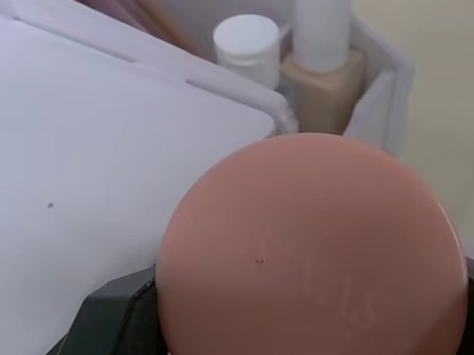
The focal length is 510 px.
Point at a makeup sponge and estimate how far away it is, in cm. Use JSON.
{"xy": [313, 280], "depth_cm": 8.4}
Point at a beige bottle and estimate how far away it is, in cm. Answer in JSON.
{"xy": [325, 73], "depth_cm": 22.1}
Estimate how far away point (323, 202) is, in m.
0.088
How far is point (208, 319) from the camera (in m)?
0.083
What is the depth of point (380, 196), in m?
0.088
